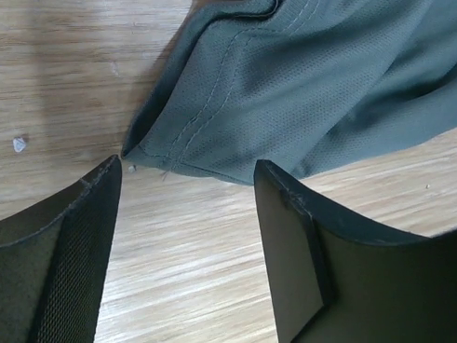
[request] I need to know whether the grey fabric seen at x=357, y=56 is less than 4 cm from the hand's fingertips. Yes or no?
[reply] no
